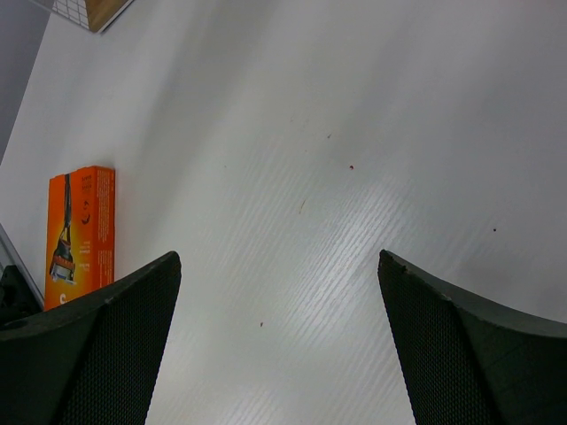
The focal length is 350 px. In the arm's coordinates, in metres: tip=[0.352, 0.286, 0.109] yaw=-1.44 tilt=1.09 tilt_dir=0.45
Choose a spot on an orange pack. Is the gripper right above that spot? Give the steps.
Orange pack: pixel (80, 260)
Where the gripper would land: (355, 261)
Offset right in the image ≈ -0.302 m
Offset up in the image ≈ 0.003 m
Image right, in the arm's axes = (cos(yaw), sin(yaw)) = (cos(-1.44), sin(-1.44)) = (0.130, -0.991)
Image up, in the arm's axes = (-sin(yaw), cos(yaw)) = (0.991, 0.130)
Move = offset right * image right + offset up * image up = -0.302 * (0.130, -0.991) + 0.003 * (0.991, 0.130) = (-0.036, 0.300) m
Goal = tip + move = (0.352, 0.286) + (-0.036, 0.300) = (0.316, 0.586) m
Length of the move = sqrt((-0.036)^2 + 0.300^2) = 0.302 m
Lined up (within 0.02 m)? 0.302 >= 0.02, so no
